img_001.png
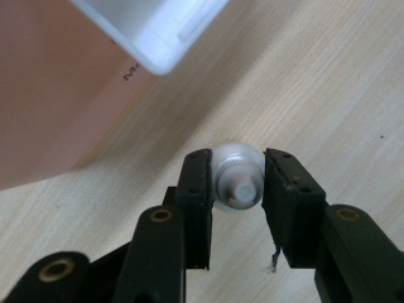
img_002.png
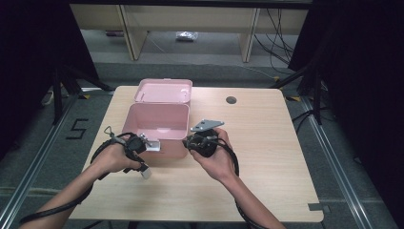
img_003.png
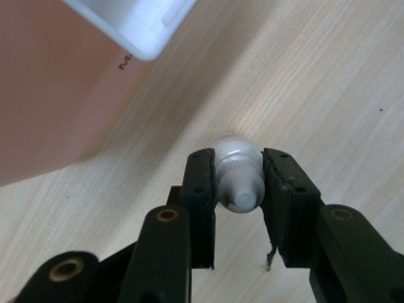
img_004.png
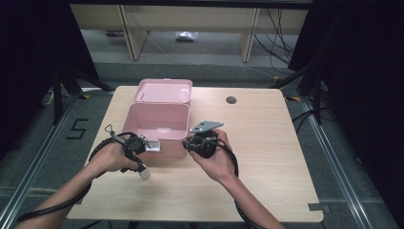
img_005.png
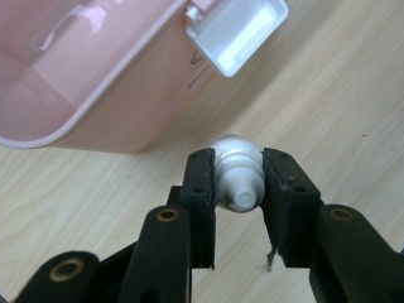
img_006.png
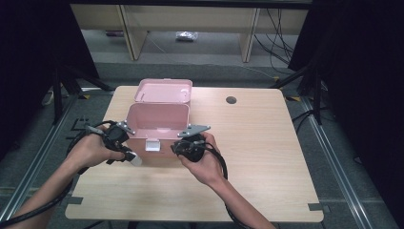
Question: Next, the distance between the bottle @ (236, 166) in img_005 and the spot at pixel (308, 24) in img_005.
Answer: Somewhere around 7.8 inches.

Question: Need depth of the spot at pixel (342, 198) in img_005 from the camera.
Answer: Roughly 8.7 inches from the viewpoint.

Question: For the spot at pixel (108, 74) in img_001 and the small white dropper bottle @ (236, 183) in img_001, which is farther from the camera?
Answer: The spot at pixel (108, 74) in img_001 is farther.

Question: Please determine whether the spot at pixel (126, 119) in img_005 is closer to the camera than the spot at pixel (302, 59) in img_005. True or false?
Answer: True.

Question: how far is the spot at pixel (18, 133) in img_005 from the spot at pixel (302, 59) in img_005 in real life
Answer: The distance is about 8.2 inches.

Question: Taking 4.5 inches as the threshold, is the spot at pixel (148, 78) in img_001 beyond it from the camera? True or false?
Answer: True.

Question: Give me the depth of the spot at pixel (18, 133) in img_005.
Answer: Approximately 4.8 inches.

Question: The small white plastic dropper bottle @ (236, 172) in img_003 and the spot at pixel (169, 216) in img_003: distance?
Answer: I get 1.2 inches.

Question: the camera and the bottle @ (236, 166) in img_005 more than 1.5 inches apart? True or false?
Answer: True.

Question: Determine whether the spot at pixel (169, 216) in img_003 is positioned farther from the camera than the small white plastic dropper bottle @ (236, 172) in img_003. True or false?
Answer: False.

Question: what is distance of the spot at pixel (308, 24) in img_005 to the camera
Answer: 9.1 inches or so.

